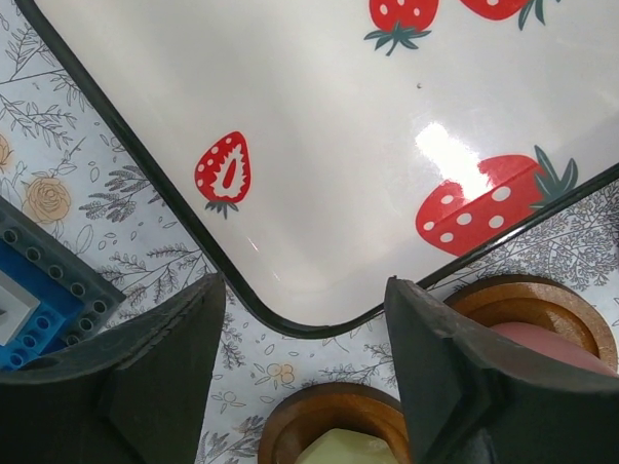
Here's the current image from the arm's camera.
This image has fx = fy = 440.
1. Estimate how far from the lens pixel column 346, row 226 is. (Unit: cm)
24.1cm
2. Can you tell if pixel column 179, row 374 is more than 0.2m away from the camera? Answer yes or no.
No
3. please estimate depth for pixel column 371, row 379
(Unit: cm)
26.9cm
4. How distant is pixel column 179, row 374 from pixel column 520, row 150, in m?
0.197m
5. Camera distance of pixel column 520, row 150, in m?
0.222m
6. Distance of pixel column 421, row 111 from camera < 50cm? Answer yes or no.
Yes
